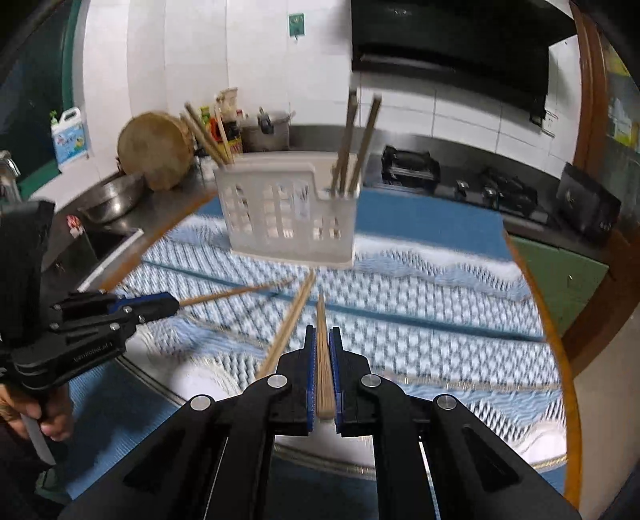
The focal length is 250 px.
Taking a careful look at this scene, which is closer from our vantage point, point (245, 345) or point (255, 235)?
point (245, 345)

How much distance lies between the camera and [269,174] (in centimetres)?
26.9

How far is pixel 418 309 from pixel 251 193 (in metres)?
0.252

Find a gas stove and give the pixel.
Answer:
(463, 179)

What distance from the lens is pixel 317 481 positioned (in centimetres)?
14.6

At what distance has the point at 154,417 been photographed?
0.176 metres

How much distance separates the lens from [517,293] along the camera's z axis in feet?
0.936

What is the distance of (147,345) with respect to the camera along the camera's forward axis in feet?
0.797

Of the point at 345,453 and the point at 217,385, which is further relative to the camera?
the point at 217,385

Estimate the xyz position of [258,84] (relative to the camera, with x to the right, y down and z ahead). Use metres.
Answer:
(-0.287, -0.894, 0.900)

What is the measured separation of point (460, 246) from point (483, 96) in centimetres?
90.9

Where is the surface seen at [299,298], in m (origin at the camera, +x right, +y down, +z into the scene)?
(-0.023, 0.031, 0.295)

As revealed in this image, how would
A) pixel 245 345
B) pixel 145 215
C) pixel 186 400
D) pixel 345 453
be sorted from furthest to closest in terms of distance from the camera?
pixel 145 215, pixel 245 345, pixel 186 400, pixel 345 453

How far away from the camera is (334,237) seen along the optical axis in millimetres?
316

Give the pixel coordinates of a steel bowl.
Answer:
(112,200)

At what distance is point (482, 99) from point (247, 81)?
109.3 centimetres

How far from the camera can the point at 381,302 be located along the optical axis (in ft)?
0.957

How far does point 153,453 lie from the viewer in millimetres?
42

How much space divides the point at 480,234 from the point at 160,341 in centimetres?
55.3
